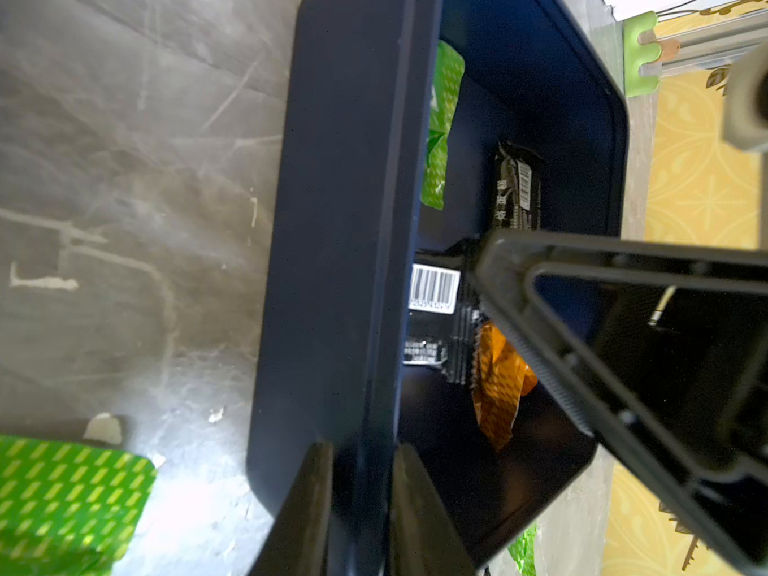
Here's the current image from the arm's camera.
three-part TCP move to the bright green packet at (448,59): right: 44 mm, then up: 83 mm, then forward: 133 mm
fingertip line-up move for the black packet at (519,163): right: 97 mm, then up: 31 mm
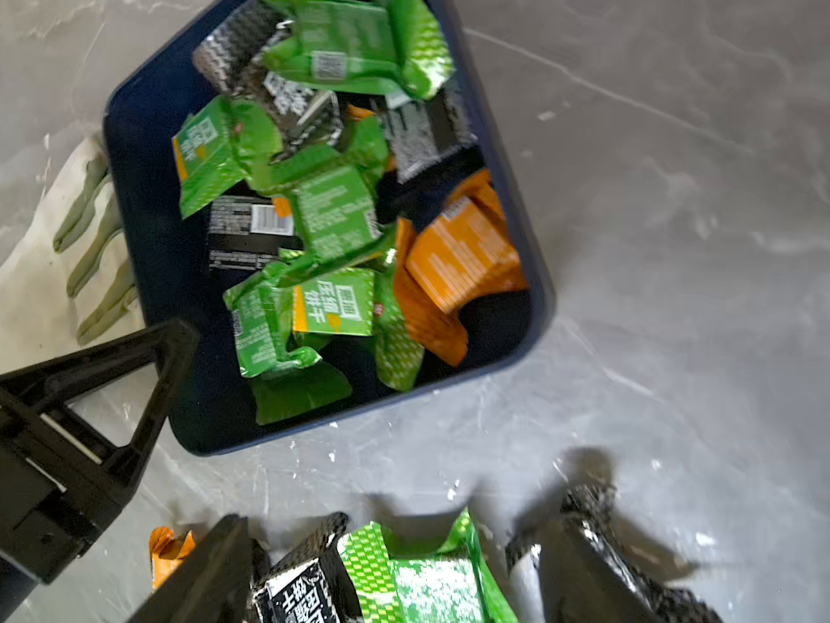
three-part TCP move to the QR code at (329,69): left: 24 mm, then up: 83 mm, then forward: 145 mm
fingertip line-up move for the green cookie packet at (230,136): left: 83 mm, then up: 52 mm
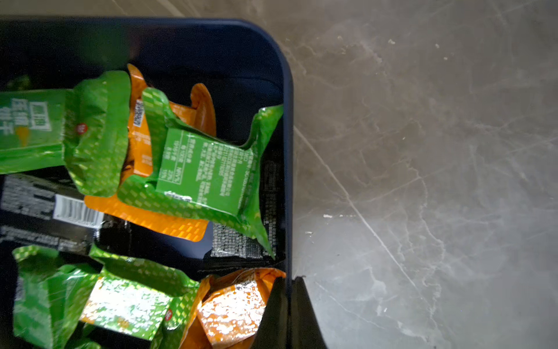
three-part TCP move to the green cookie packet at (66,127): left: 110 mm, then up: 64 mm, then forward: 35 mm
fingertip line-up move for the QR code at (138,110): left: 73 mm, then up: 71 mm
